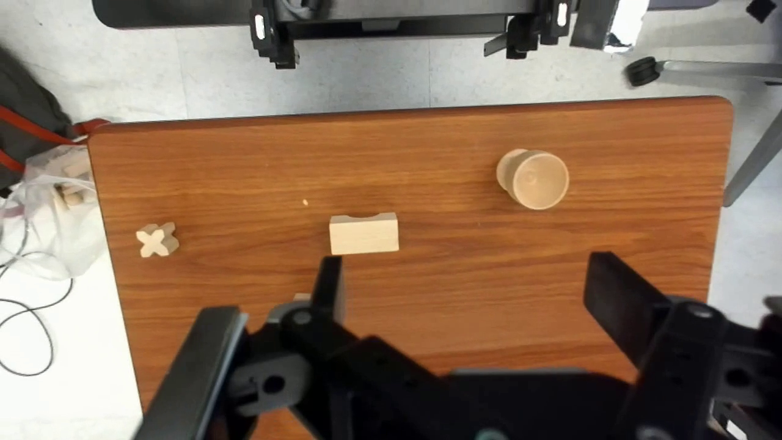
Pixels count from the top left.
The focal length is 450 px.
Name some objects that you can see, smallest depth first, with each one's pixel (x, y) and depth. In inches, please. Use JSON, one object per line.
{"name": "wooden cup", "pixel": [537, 180], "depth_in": 14.0}
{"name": "wooden block", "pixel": [379, 233], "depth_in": 15.3}
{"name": "wooden cross-shaped block", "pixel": [155, 239], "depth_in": 15.4}
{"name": "wooden block", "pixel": [74, 170], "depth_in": 35.7}
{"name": "clear plastic bag", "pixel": [51, 227], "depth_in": 40.8}
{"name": "wooden block", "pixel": [73, 199], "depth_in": 42.6}

